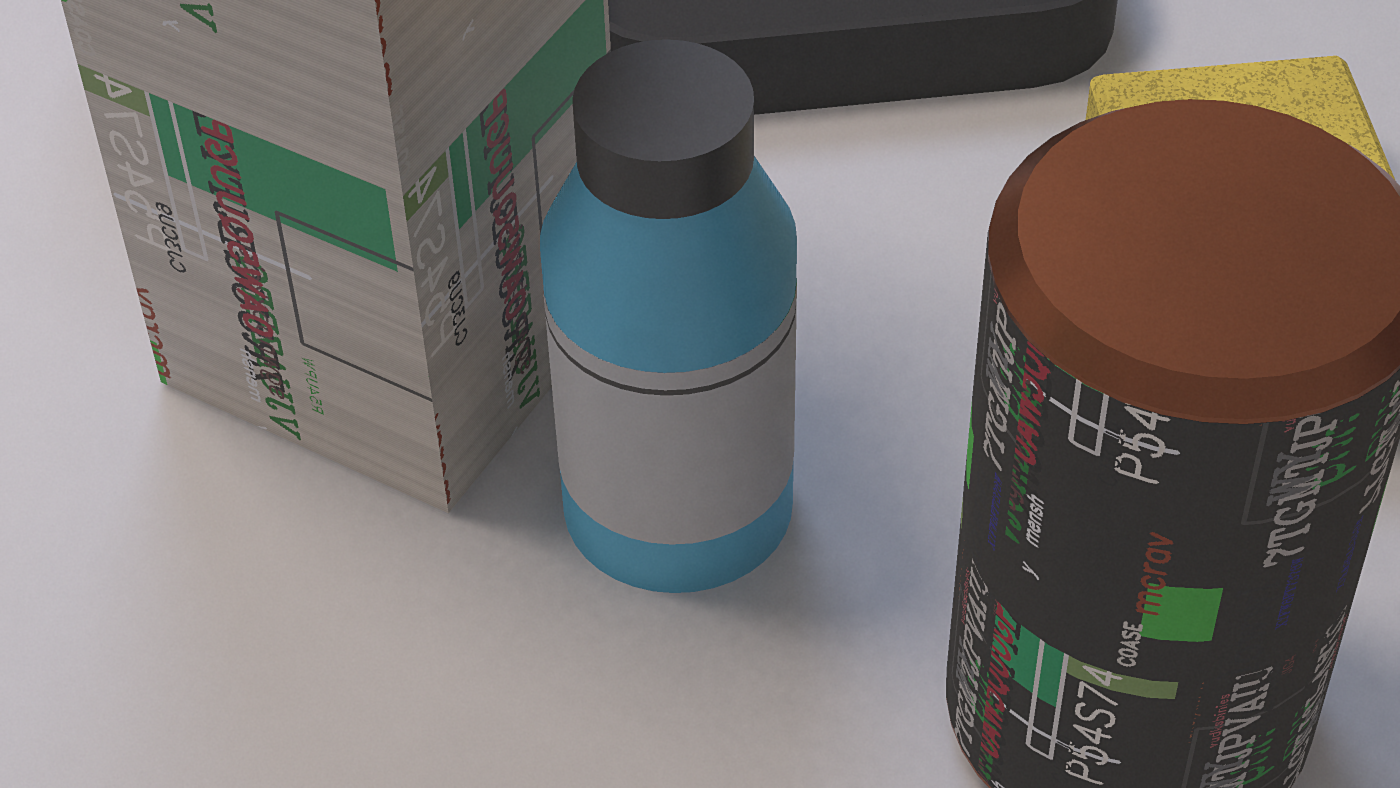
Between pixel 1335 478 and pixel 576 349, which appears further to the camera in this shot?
pixel 576 349

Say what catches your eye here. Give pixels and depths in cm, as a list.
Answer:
- bottle [671,323]: 42.9 cm

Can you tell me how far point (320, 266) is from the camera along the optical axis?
460 mm

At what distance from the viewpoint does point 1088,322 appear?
361 millimetres

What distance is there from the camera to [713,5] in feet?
1.95

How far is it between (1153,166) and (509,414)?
0.544ft

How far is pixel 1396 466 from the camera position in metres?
0.50

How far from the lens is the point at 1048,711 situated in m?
0.42

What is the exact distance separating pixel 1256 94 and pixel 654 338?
0.558ft

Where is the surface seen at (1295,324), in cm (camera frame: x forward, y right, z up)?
(36.0, 8.4, 1.0)

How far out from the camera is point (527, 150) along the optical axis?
0.47m

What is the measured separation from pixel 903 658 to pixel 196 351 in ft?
0.50

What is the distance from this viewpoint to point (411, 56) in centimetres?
41.7

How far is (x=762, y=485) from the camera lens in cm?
47.0

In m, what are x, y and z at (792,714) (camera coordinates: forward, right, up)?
(0.464, 0.017, -0.058)

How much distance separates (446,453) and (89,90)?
0.09 metres

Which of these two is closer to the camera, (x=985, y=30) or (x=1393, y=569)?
(x=1393, y=569)

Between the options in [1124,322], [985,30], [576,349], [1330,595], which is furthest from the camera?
[985,30]
